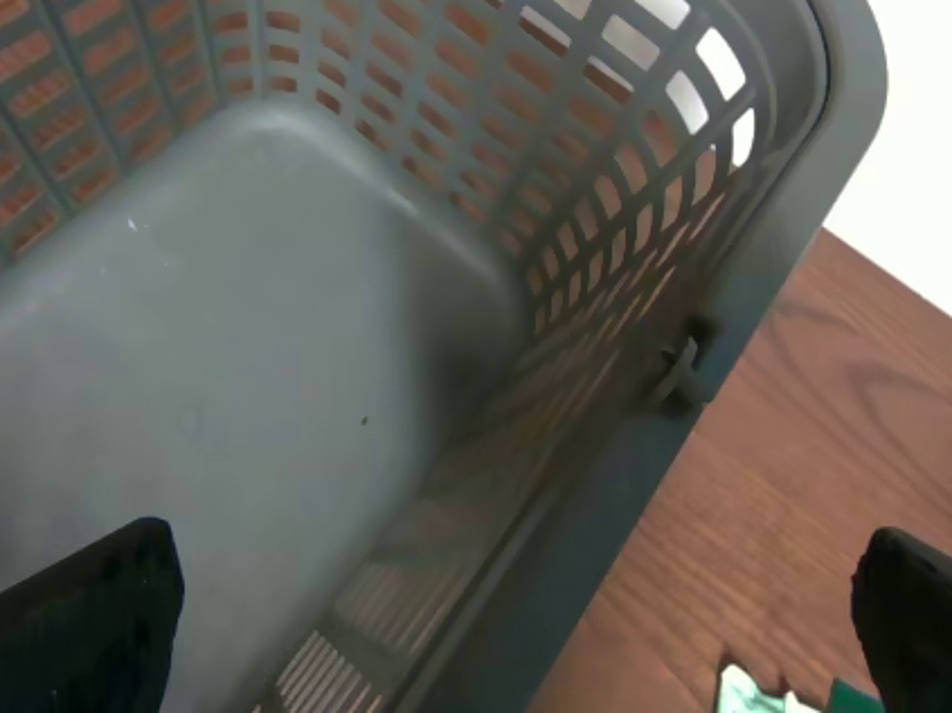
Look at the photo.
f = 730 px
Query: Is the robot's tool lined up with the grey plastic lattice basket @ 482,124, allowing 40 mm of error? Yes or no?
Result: yes
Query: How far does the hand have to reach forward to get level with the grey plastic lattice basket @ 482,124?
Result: 0.319 m
